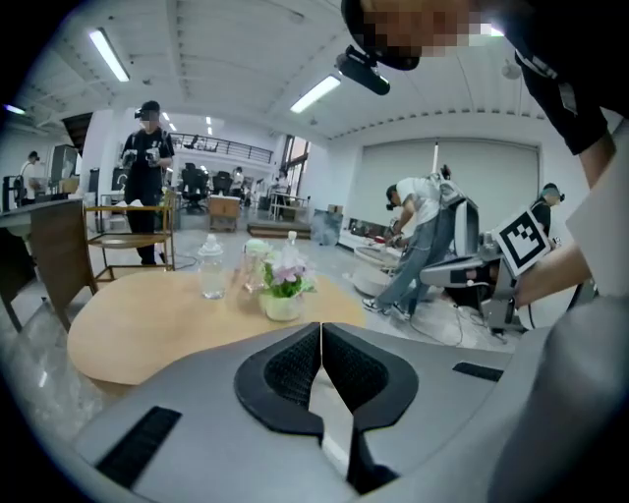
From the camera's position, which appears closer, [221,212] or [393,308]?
[393,308]

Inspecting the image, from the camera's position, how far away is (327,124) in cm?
287.5

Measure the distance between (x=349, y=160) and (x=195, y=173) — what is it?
3.777 meters

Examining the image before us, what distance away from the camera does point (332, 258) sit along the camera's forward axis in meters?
2.573

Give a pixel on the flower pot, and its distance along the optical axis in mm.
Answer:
[282,294], 390 mm

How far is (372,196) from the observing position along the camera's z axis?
3055mm

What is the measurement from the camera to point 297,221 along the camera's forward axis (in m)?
4.810

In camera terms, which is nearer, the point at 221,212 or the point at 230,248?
the point at 230,248

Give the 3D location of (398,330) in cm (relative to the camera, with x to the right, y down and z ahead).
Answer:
(64.9, 65.1, 103.1)

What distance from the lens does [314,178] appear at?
4.338 m

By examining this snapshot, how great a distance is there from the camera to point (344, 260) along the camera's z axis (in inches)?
102.55

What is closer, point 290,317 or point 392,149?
point 290,317

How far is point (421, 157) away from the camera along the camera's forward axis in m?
2.167

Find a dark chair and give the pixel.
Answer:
[59,255]

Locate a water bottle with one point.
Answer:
[211,268]

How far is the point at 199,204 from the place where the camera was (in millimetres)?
3330

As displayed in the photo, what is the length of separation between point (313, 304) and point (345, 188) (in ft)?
11.375

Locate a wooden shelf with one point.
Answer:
(136, 240)

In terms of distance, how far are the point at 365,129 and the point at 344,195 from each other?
1.664 meters

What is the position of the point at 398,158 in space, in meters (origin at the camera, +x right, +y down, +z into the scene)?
(1.633, -1.874, 2.525)

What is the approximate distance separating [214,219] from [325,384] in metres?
3.403
